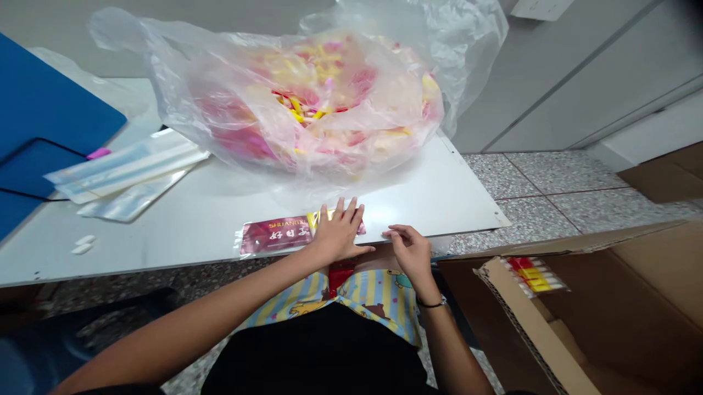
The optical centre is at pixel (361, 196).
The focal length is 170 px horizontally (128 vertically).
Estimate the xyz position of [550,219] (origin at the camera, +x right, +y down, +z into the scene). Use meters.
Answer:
(1.419, 0.229, 1.295)

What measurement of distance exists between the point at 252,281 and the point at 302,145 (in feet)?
0.91

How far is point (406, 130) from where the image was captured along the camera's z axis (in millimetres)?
357

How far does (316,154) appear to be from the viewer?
31.5cm

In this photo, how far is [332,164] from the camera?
13.50 inches

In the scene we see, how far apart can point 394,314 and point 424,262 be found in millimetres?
185

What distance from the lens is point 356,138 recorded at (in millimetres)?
366

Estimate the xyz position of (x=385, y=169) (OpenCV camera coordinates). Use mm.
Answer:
(50, -78, 378)

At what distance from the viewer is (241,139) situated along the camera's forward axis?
319 mm

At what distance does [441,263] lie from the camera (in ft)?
1.77

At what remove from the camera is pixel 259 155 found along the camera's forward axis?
35.3 centimetres

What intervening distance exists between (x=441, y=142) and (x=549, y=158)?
1972 mm

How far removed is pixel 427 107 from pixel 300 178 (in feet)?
1.10

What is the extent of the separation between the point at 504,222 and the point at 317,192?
43.3 centimetres

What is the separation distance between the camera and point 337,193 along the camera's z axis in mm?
372

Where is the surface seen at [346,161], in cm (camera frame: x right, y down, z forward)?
(-3.2, -9.5, 35.1)

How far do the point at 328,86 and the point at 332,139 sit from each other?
23.9 cm

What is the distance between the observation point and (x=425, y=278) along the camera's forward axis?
0.27 metres
